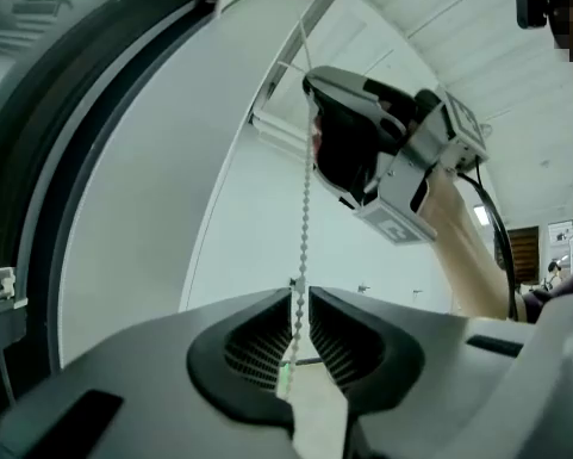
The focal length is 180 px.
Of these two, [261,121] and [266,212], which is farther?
[266,212]

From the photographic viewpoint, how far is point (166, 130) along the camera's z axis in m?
0.284

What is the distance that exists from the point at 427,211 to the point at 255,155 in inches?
85.48

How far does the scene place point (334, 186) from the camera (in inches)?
6.84

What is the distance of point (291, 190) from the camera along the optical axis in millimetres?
2243

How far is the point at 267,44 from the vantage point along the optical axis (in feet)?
1.205

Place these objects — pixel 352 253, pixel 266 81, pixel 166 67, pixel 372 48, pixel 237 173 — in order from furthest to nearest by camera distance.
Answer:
pixel 352 253
pixel 237 173
pixel 266 81
pixel 372 48
pixel 166 67

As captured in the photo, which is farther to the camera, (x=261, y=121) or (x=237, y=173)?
(x=237, y=173)

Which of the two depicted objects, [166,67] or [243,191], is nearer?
[166,67]

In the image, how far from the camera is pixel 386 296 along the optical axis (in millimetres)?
2931

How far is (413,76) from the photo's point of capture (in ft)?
3.223

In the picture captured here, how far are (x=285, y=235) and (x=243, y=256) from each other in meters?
0.556

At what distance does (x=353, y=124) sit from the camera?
0.145 meters

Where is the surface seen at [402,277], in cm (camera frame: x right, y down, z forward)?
(222.7, 100.0, 312.0)

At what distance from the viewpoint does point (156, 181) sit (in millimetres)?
283

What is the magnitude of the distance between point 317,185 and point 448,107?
2350 millimetres

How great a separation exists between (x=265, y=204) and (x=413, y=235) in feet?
6.714

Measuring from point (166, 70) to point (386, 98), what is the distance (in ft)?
1.489

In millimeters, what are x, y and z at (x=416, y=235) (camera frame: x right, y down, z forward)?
(103, 8, 124)

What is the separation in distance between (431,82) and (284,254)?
7.386ft

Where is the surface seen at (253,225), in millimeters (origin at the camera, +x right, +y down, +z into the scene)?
(-383, -37, 2068)

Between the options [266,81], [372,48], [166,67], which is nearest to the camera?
[166,67]

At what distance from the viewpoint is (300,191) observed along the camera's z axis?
90.15 inches
